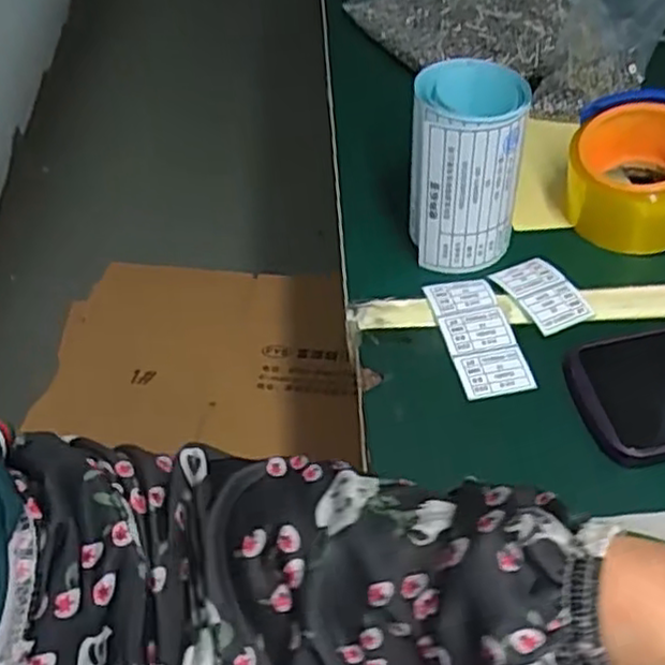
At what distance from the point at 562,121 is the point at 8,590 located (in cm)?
54.6

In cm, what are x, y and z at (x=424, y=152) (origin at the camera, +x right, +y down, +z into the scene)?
(5.4, -10.3, 44.2)

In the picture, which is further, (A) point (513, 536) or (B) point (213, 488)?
(B) point (213, 488)

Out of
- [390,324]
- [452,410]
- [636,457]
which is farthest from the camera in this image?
[390,324]

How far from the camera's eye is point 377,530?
23.1cm

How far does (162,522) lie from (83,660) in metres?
0.046

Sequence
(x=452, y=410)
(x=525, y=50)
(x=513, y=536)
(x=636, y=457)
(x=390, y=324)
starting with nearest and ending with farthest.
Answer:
(x=513, y=536) → (x=636, y=457) → (x=452, y=410) → (x=390, y=324) → (x=525, y=50)

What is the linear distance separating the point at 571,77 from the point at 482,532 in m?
0.495

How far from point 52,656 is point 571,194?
0.420 m

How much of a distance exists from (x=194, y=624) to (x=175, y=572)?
2.1 centimetres

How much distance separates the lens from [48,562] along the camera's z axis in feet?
0.724

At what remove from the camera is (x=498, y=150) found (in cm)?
42.8

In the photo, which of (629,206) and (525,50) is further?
(525,50)

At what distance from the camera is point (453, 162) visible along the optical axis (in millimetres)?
427

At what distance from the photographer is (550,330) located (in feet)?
1.442

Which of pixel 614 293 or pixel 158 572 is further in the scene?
pixel 614 293

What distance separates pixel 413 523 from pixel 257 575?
54mm

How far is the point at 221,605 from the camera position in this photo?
0.798 ft

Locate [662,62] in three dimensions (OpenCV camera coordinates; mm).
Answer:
(278, -227, 624)

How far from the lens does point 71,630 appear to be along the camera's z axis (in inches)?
8.63

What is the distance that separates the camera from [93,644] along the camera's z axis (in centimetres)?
22.5

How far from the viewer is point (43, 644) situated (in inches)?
8.56

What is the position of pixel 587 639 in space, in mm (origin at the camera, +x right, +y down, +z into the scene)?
(68, 82, 189)
